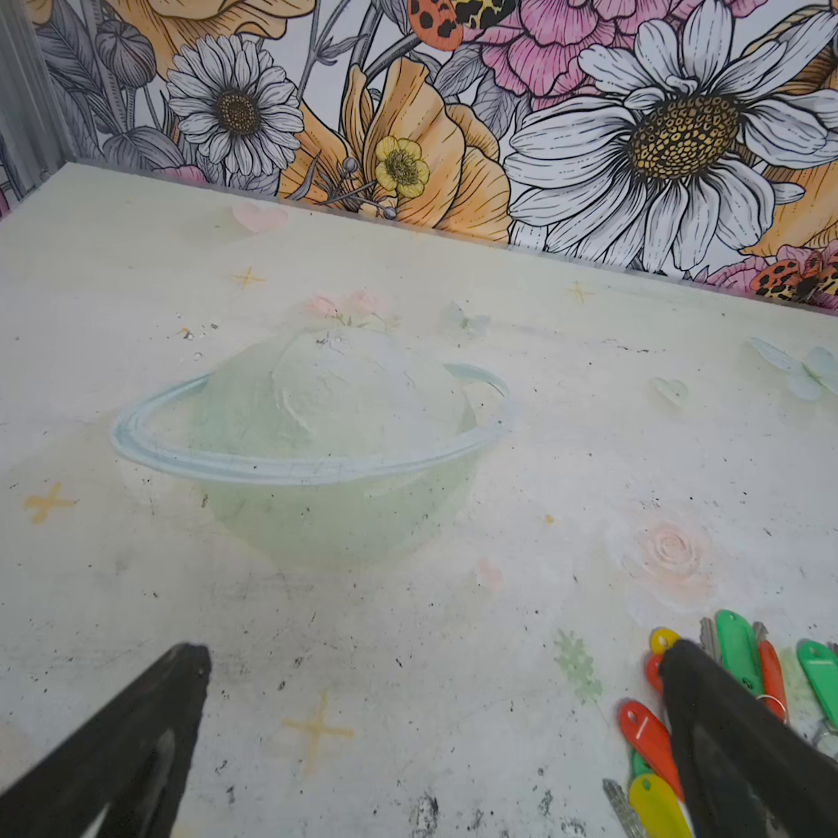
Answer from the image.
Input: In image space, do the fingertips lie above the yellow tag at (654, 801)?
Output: Yes.
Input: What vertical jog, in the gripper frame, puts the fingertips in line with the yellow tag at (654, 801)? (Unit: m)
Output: 0.174 m down.
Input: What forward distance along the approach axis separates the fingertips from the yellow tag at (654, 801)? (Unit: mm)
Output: About 59 mm.
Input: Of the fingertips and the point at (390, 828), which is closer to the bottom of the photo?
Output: The point at (390, 828).
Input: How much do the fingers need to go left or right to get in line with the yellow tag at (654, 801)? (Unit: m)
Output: 0.107 m right.
